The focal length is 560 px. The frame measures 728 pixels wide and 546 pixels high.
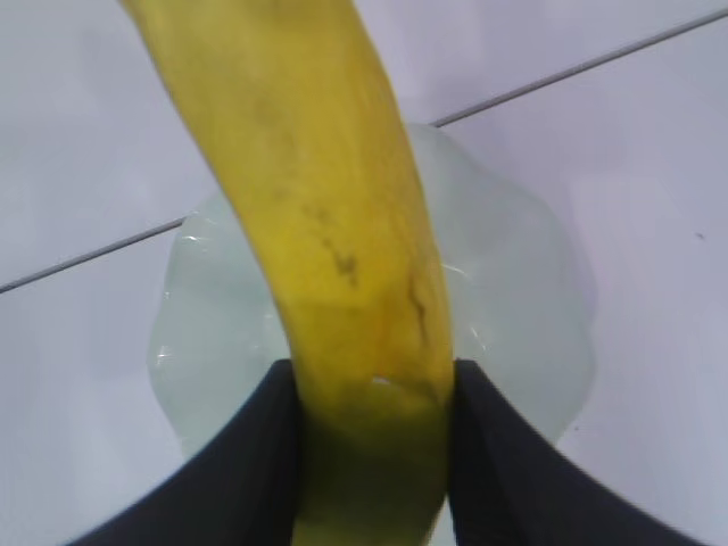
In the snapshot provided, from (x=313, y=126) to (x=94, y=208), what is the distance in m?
0.34

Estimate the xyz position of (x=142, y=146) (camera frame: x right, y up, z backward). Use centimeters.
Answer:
(-15.0, 7.3, -37.9)

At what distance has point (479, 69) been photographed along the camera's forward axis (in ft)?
1.15

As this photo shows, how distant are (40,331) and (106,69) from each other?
7.27 inches

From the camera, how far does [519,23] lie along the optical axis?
351mm

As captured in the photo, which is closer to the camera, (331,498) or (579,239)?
(331,498)

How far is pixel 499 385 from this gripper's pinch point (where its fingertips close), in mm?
202

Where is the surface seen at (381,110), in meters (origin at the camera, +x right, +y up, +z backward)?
(0.003, 0.022, -0.084)

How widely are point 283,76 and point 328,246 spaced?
26mm

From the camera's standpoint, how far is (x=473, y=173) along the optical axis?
1.020 feet

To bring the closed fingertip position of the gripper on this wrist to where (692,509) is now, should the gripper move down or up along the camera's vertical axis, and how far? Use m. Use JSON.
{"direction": "down", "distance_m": 0.096}

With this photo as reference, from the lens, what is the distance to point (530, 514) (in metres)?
0.07

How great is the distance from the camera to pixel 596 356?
304 millimetres

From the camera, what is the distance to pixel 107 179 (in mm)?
379

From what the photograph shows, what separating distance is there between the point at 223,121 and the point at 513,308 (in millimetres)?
257

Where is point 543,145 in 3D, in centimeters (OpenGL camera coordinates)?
(10.5, 6.4, -33.2)

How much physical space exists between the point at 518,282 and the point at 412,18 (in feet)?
0.61

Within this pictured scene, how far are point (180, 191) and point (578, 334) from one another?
259mm

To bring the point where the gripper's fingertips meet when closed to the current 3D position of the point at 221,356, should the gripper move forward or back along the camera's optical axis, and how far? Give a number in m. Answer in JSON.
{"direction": "forward", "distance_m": 0.192}

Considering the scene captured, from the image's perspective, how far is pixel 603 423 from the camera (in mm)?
297

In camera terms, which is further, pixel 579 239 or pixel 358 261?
pixel 579 239

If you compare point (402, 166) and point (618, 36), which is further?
point (618, 36)

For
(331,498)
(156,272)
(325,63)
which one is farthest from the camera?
(156,272)

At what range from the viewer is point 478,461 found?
8.7 cm

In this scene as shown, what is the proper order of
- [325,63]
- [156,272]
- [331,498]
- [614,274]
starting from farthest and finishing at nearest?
1. [156,272]
2. [614,274]
3. [331,498]
4. [325,63]

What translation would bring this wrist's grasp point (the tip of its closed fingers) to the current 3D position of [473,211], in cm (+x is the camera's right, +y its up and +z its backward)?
(5.8, 5.6, -19.1)

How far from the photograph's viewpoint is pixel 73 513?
1.105 feet
